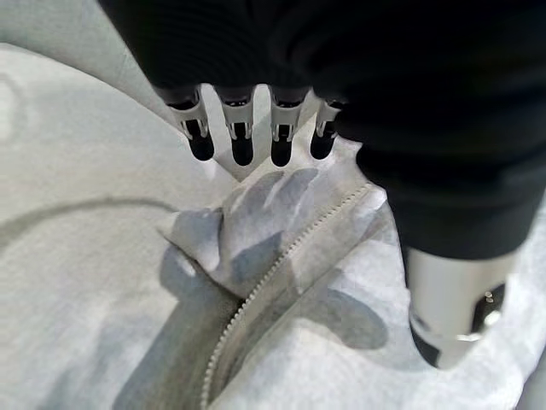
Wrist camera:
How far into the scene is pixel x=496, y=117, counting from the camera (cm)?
4.1
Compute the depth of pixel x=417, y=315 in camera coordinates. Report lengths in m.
0.077
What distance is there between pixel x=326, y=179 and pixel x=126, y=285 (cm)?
11.8
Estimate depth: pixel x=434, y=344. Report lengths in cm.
7.6
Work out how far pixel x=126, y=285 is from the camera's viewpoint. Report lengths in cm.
12.7
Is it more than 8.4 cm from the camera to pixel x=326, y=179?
yes
